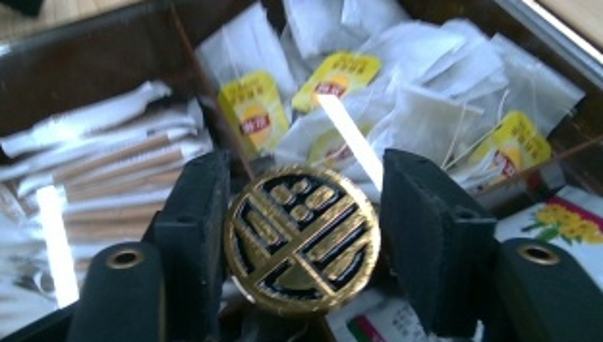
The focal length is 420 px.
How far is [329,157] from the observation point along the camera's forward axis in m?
0.143

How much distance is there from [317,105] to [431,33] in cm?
5.3

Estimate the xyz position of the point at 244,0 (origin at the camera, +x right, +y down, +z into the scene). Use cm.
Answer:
(-2.5, -7.5, 18.1)

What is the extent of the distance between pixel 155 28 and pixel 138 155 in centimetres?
5.9

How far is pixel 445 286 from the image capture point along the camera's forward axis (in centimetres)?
7.3

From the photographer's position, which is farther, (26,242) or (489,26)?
(489,26)

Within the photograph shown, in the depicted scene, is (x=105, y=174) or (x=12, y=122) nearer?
(x=105, y=174)

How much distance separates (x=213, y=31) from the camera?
18.6 cm

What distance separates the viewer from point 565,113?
16.2cm

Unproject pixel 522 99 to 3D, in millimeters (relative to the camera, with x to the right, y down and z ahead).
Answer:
(83, -27, 164)

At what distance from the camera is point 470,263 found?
7.1 centimetres

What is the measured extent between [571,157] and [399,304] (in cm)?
7.5

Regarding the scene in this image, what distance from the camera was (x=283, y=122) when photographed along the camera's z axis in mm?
165

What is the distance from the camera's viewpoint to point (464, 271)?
0.072m

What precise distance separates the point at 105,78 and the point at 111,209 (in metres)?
0.074

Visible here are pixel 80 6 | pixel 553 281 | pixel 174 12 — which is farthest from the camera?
pixel 80 6

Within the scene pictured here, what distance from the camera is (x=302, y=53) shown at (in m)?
0.176

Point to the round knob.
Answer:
[302,238]
